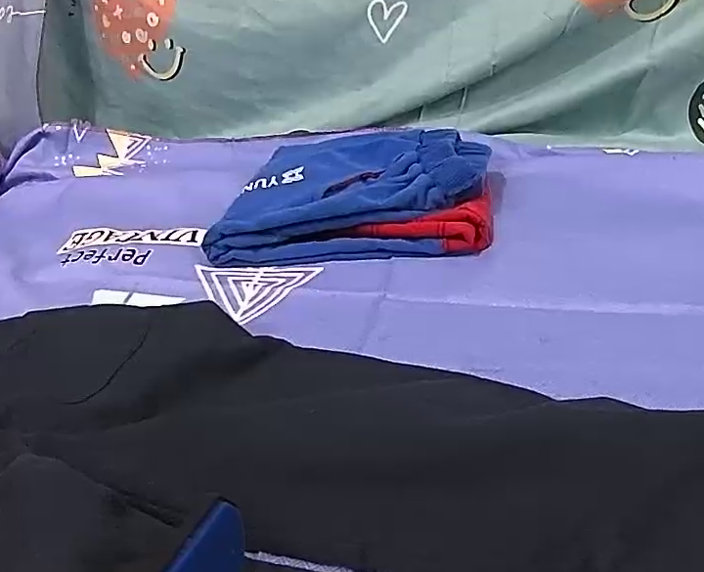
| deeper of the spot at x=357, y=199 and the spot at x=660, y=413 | The spot at x=357, y=199 |
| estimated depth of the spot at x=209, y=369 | 0.33 m |
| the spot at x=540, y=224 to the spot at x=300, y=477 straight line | 0.31 m |
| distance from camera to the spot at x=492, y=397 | 0.28 m |
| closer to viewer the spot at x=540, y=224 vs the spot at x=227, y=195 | The spot at x=540, y=224 |
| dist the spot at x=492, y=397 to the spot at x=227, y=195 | 0.39 m |
